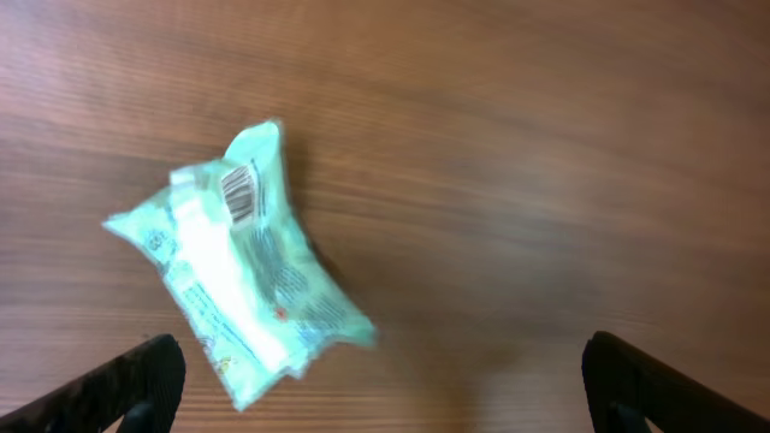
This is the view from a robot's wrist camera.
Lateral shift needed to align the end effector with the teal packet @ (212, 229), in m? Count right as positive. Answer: -0.070
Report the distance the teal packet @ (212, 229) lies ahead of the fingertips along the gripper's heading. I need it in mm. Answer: 69
